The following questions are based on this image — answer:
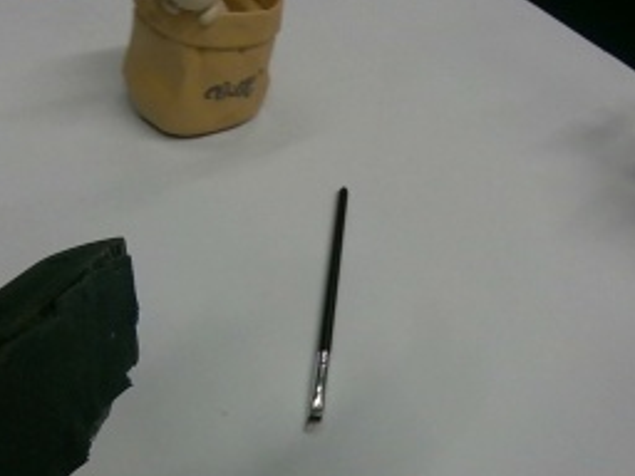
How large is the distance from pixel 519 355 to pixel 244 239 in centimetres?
15.6

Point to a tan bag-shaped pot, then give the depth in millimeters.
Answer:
(202, 53), 282 millimeters

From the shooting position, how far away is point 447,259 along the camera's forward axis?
30.9 cm

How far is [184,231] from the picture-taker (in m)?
0.27

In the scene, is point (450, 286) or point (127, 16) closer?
point (450, 286)

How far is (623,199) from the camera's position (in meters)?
0.40

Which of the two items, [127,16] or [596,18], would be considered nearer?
[127,16]

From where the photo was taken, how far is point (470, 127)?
40.8 centimetres

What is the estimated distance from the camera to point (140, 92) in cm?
30.5

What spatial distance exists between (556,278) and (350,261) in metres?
0.13

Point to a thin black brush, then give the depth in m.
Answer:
(331, 301), 0.265 m

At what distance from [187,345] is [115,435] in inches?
1.79

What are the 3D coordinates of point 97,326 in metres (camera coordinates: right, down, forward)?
(-0.031, 0.013, 0.078)

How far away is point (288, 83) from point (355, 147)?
0.07 meters

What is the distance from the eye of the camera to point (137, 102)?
309 mm

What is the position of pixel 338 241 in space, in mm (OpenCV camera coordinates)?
(12, 2, 293)

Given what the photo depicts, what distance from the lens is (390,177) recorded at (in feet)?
1.13

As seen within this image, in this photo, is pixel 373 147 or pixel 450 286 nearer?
pixel 450 286

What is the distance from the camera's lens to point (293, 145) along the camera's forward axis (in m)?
0.34
